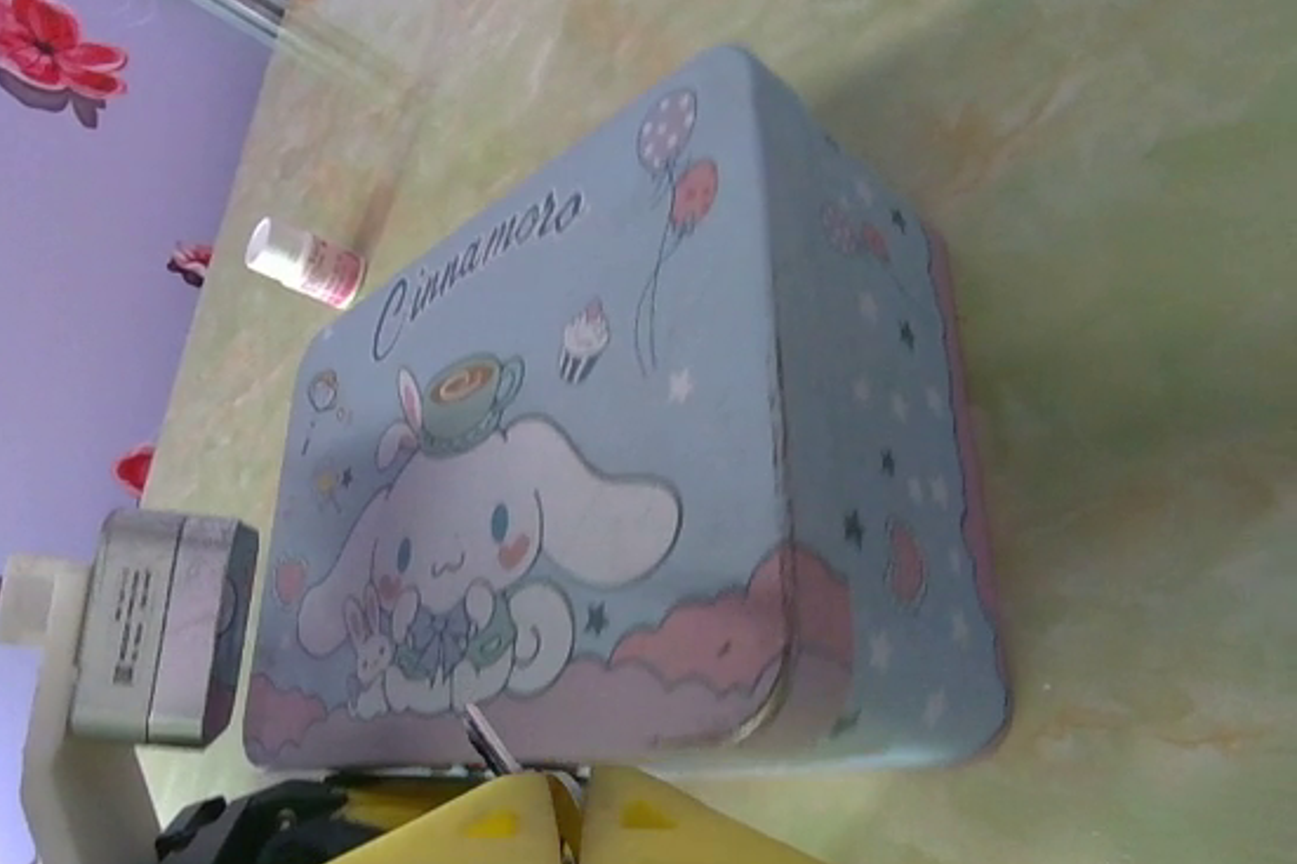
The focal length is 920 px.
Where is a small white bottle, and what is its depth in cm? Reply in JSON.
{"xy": [290, 255], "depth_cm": 43.2}
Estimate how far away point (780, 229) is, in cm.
15.3
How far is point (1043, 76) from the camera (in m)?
0.20
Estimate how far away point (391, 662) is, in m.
0.20
